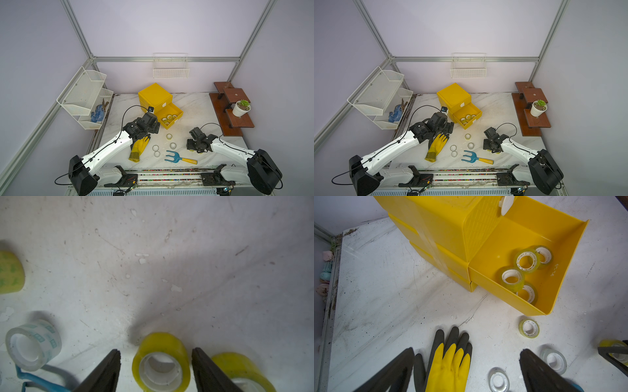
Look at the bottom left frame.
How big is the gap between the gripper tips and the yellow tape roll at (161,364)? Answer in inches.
about 0.7 inches

